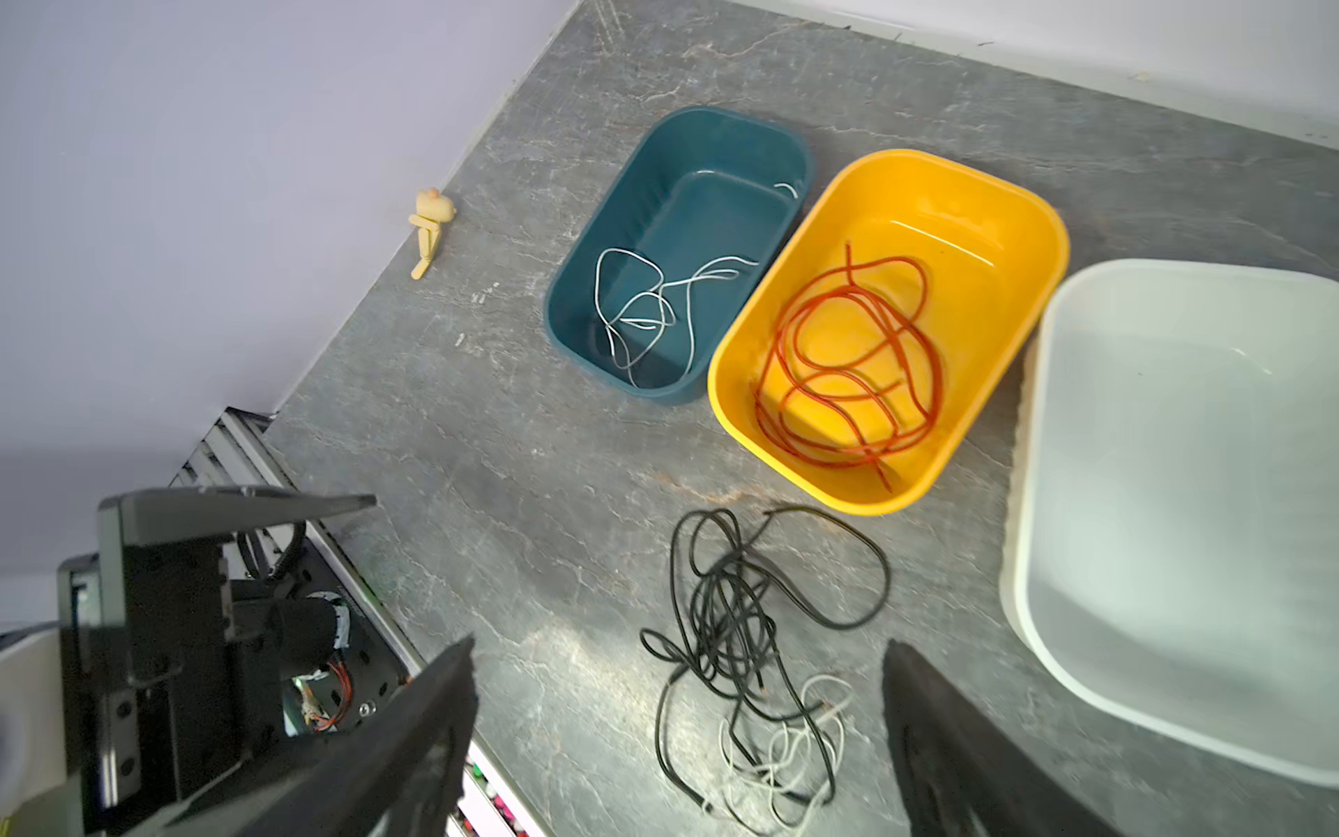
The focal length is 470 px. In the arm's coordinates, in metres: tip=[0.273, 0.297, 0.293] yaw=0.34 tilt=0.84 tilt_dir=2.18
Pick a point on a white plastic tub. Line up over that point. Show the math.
White plastic tub: at (1169, 579)
Spot straight below the gripper: (777, 602)
Offset right in the picture: about 0.242 m
Offset up in the picture: about 0.014 m
Picture right, in the arm's axes = (cos(yaw), sin(yaw)) = (cos(0.34), sin(0.34)) = (0.943, 0.333)
Picture up, in the arm's axes = (-sin(yaw), cos(yaw)) = (-0.333, 0.943)
Move = offset right * picture right + offset up * picture up = 0.242 * (0.943, 0.333) + 0.014 * (-0.333, 0.943) = (0.224, 0.094) m
Goal = tip + move = (0.273, 0.297) + (0.224, 0.094) = (0.497, 0.391) m
Distance to move = sqrt(0.224^2 + 0.094^2) = 0.243 m
Lined up before moving (within 0.02 m)? 0.243 >= 0.02, so no
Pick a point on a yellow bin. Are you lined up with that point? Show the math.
Yellow bin: at (913, 204)
Spot straight below the gripper: (777, 602)
Offset right in the picture: about 0.132 m
Offset up in the picture: about 0.283 m
Picture right, in the arm's axes = (cos(yaw), sin(yaw)) = (cos(0.34), sin(0.34)) = (0.943, 0.333)
Picture up, in the arm's axes = (-sin(yaw), cos(yaw)) = (-0.333, 0.943)
Move = offset right * picture right + offset up * picture up = 0.132 * (0.943, 0.333) + 0.283 * (-0.333, 0.943) = (0.030, 0.311) m
Goal = tip + move = (0.273, 0.297) + (0.030, 0.311) = (0.303, 0.608) m
Distance to move = sqrt(0.030^2 + 0.311^2) = 0.312 m
Lined up (within 0.02 m)? 0.312 >= 0.02, so no
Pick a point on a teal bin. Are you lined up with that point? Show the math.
Teal bin: at (704, 199)
Spot straight below the gripper: (777, 602)
Offset right in the picture: about -0.045 m
Offset up in the picture: about 0.349 m
Picture right, in the arm's axes = (cos(yaw), sin(yaw)) = (cos(0.34), sin(0.34)) = (0.943, 0.333)
Picture up, in the arm's axes = (-sin(yaw), cos(yaw)) = (-0.333, 0.943)
Move = offset right * picture right + offset up * picture up = -0.045 * (0.943, 0.333) + 0.349 * (-0.333, 0.943) = (-0.159, 0.314) m
Goal = tip + move = (0.273, 0.297) + (-0.159, 0.314) = (0.114, 0.611) m
Distance to move = sqrt((-0.159)^2 + 0.314^2) = 0.352 m
Lined up (within 0.02 m)? 0.352 >= 0.02, so no
